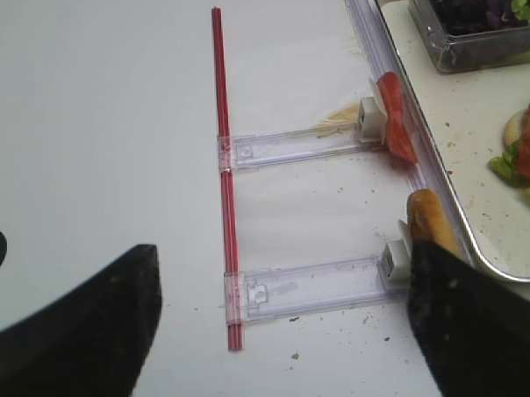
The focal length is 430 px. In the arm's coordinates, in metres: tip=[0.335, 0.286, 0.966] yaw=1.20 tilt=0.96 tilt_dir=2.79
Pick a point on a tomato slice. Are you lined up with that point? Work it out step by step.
Tomato slice: at (398, 143)
Spot straight below the gripper: (292, 383)
Gap right in the image ≈ 0.094 m
Gap up in the image ≈ 0.174 m
Image right, in the arm's axes = (cos(yaw), sin(yaw)) = (cos(1.20), sin(1.20)) = (0.362, 0.932)
Image up, in the arm's axes = (-sin(yaw), cos(yaw)) = (-0.932, 0.362)
Move = gap right * image right + gap up * image up = 0.094 * (0.362, 0.932) + 0.174 * (-0.932, 0.362) = (-0.128, 0.151) m
Target = tip + move = (0.335, 0.286) + (-0.128, 0.151) = (0.207, 0.437) m
Distance to move = sqrt((-0.128)^2 + 0.151^2) = 0.198 m
Lined up (within 0.02 m)? 0.198 >= 0.02, so no
